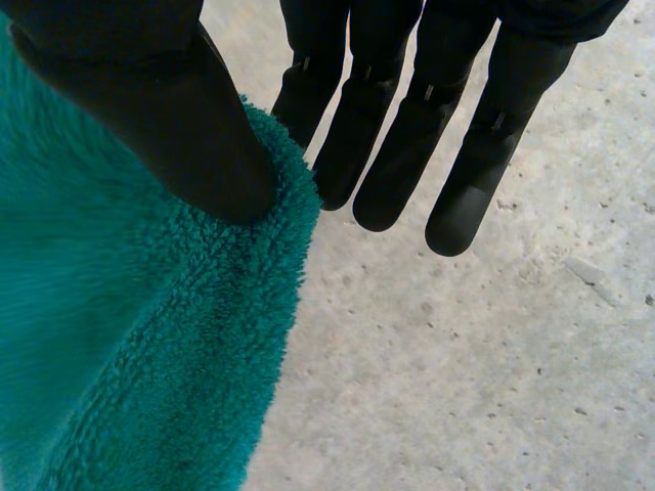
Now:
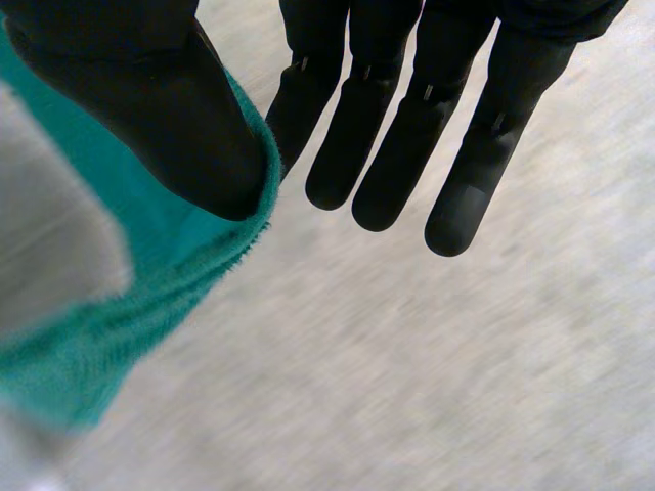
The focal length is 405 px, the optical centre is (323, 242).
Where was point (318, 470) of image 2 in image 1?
out of view
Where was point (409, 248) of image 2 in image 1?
[529, 316]
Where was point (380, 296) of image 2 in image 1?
[505, 371]
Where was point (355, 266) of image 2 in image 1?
[474, 342]
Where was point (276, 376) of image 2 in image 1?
[409, 466]
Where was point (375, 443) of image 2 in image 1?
out of view
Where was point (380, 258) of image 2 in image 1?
[498, 330]
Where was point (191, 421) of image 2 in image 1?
out of view
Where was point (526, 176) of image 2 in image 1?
[648, 222]
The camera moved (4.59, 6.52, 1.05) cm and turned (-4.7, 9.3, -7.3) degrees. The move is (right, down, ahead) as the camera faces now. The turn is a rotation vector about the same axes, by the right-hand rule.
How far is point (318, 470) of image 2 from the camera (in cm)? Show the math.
Match in image 1: out of view, so can't triangulate
Estimated depth: about 46.1 cm
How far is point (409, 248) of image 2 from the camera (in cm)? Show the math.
Match in image 1: (529, 316)
Lens distortion: small
Without the rotation = (529, 316) rotated by (4.7, -9.3, 7.3) degrees = (442, 298)
Shift in y = 298 - 248 = 50 px
Pixels from centre = 298 - 242 = 56 px
Depth = (focal length * move down - pixels from centre * move ahead) / shift = (405 * 6.52 - 56 * 1.05) / 50 = (2640.6 - 58.8) / 50 = 2581.8 / 50 = 51.6 cm
